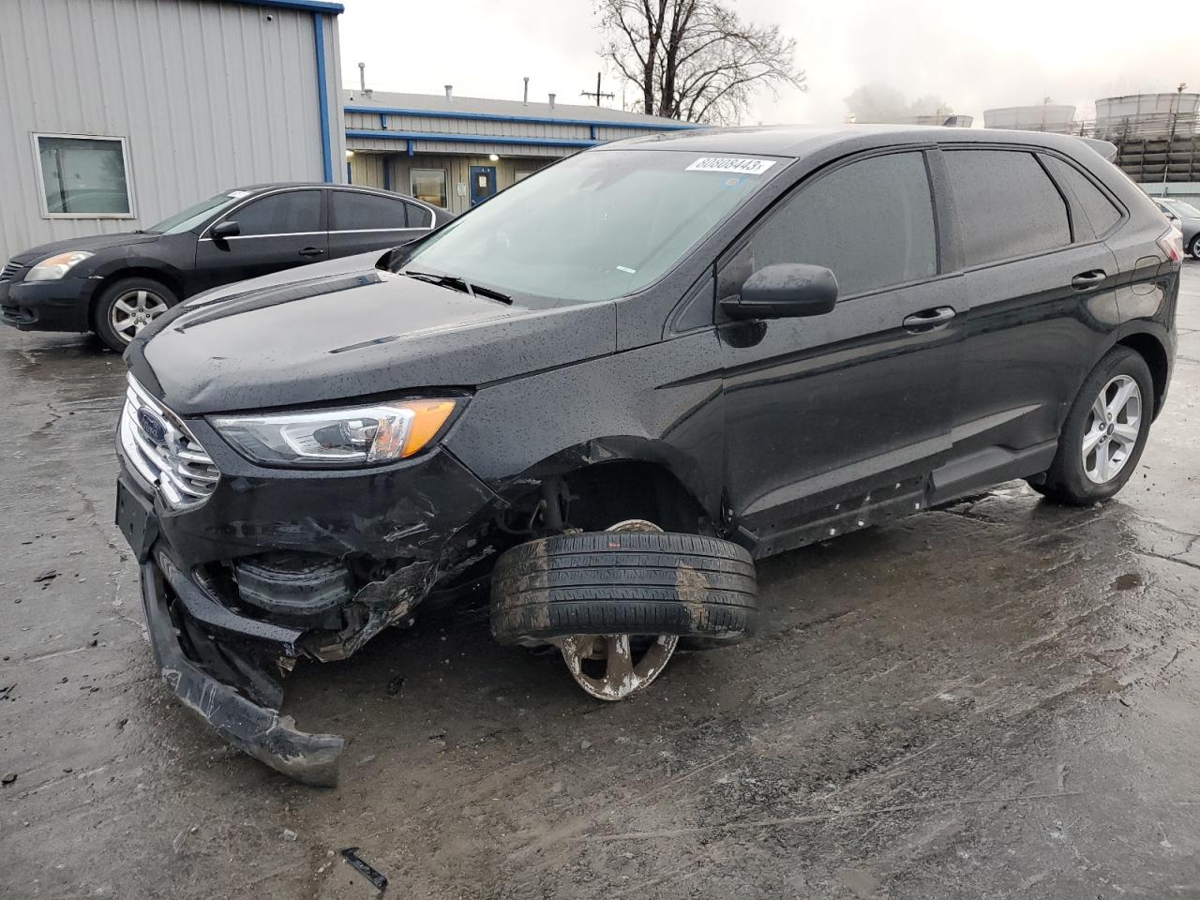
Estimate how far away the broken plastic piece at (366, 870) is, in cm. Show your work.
Endpoints: (344, 848), (386, 890)
Actual size ≈ 13.9 cm
Apparent size = √((386 − 344)² + (890 − 848)²) = 59 px
Focal length ≈ 960 px
Distance from the camera = focal length × actual size ÷ apparent size = 960 × 13.9 ÷ 59 = 226.2 cm
